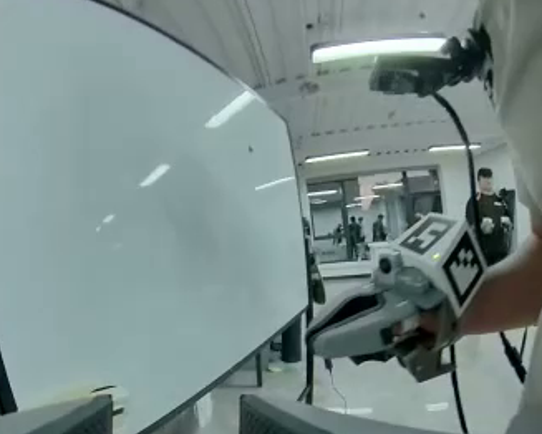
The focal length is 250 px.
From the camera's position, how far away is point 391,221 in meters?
5.461

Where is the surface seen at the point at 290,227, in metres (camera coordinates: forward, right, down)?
(1.088, 0.082, 0.043)

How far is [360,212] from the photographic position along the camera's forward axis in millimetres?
5568

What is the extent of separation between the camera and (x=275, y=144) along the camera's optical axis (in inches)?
43.33

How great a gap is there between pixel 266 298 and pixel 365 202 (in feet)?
17.012

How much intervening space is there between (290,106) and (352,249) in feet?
10.683

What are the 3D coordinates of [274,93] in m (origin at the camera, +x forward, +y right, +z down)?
(2.974, 0.098, -1.424)

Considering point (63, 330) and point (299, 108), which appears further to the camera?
point (299, 108)

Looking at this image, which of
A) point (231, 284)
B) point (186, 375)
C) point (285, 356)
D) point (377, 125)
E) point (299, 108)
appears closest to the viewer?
point (186, 375)

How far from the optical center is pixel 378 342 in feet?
0.757

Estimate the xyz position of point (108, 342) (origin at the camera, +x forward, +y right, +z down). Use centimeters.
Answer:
(29.1, -23.9, 18.9)

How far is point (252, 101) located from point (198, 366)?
92.5 centimetres

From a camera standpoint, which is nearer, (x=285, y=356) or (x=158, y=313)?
(x=158, y=313)

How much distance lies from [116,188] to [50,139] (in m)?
0.132

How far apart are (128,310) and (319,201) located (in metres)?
5.555

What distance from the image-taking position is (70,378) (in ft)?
0.716

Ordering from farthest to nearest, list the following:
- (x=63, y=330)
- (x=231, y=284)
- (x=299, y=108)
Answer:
(x=299, y=108)
(x=231, y=284)
(x=63, y=330)

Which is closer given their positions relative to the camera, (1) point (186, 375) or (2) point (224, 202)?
(1) point (186, 375)

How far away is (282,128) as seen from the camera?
1230mm

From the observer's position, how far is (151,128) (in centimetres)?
47.1

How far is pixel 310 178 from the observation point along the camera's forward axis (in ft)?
17.957

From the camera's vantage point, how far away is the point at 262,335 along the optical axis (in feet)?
2.441

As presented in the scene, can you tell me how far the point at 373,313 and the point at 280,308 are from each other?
694 millimetres
